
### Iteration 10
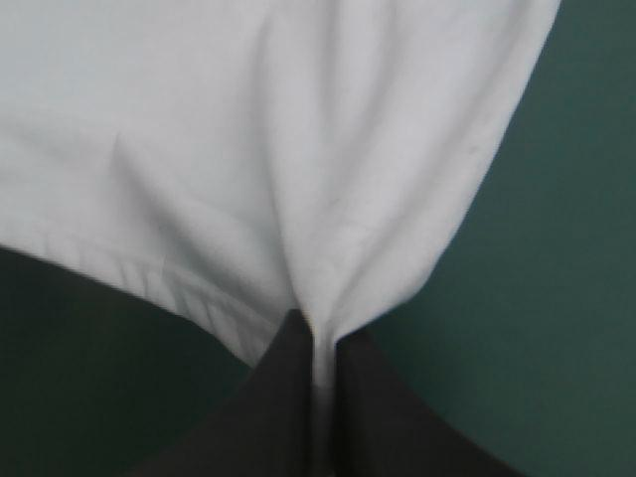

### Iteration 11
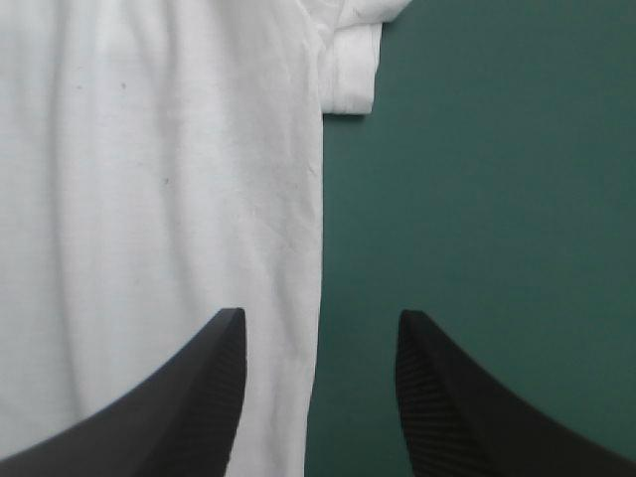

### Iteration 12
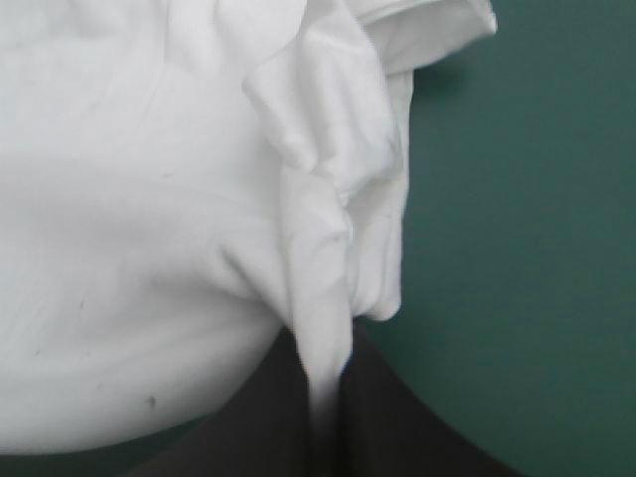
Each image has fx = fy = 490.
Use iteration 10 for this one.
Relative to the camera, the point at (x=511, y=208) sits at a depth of 0.281 m.
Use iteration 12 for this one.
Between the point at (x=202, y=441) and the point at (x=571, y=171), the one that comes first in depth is the point at (x=202, y=441).
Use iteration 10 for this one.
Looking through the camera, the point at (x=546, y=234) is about 0.275 m away.
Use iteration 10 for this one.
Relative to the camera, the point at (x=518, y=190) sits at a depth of 0.283 m.
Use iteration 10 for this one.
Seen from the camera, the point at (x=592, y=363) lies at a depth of 0.256 m.
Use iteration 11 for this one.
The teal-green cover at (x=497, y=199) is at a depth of 0.263 m.
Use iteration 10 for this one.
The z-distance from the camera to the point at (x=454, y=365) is 0.266 m.
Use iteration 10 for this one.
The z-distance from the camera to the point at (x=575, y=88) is 0.293 m.
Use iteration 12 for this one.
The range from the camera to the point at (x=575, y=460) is 0.238 m.
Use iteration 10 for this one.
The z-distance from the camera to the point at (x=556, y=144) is 0.286 m.
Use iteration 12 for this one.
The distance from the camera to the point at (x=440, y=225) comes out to 0.254 m.
